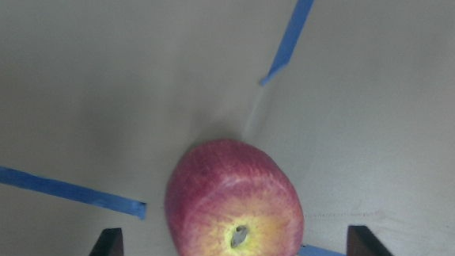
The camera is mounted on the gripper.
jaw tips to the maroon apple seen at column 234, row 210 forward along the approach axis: 1.3 centimeters
